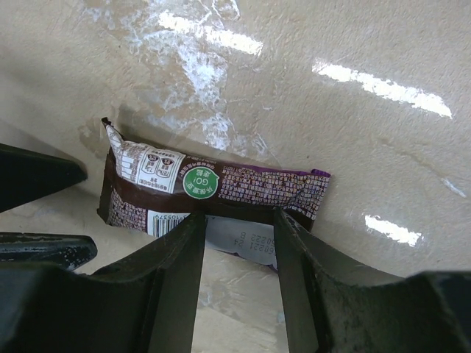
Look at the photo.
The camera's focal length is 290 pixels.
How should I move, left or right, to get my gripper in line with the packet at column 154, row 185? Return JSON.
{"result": "left"}

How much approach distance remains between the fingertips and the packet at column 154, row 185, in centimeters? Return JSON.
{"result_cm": 0.6}

